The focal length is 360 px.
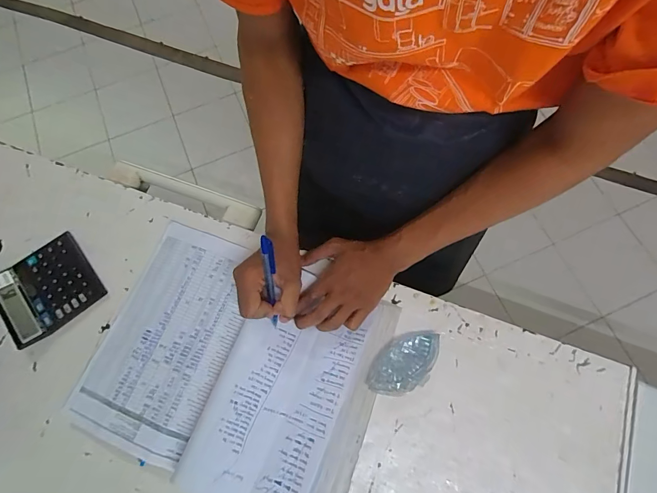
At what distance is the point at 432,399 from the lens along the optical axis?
49.6 centimetres

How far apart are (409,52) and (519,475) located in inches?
19.97

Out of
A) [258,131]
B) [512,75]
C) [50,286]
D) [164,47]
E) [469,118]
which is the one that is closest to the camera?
[512,75]

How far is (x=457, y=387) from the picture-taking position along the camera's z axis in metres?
0.498

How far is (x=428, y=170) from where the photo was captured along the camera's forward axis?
43.1cm

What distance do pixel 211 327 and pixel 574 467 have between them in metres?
0.499

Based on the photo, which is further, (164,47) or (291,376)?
(164,47)

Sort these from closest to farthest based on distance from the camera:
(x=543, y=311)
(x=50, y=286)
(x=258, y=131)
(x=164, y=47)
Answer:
(x=258, y=131) → (x=50, y=286) → (x=543, y=311) → (x=164, y=47)

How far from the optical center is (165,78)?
1.676 metres

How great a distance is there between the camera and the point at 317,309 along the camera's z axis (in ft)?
1.584

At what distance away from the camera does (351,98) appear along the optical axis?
1.347 feet

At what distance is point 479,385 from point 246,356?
31.4 cm

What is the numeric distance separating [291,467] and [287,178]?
1.175ft

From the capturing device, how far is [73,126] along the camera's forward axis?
5.136ft

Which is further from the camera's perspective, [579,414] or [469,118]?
[579,414]

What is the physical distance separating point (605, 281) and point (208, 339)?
4.811 feet

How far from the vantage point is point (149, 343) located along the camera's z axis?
50.8 cm

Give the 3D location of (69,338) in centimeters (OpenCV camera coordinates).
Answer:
(-37.2, 13.0, 52.6)

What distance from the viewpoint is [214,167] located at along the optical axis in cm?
154.8

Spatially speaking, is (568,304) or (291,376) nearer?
(291,376)

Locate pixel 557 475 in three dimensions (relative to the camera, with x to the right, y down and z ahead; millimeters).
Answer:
(283, 282, 465)

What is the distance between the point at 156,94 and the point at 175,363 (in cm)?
175.6

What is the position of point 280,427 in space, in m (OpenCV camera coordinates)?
(-0.060, 0.227, 0.472)
